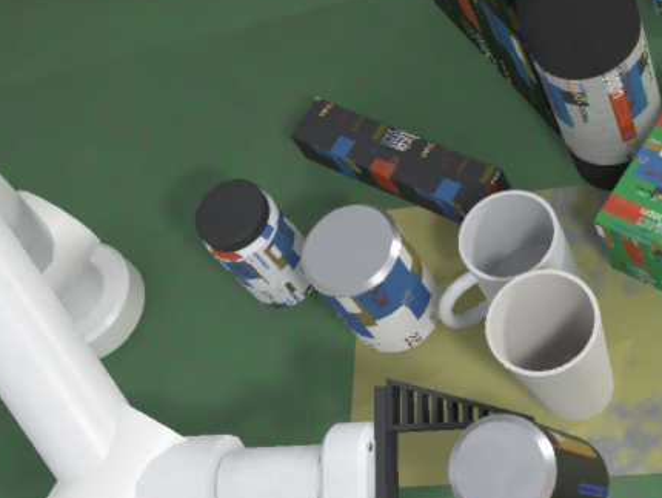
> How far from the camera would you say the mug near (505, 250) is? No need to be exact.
90 cm.
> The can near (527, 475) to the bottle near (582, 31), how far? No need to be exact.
31 cm.
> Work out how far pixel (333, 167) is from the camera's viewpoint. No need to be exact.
100 cm.
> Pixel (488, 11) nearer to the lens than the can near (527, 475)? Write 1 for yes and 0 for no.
0
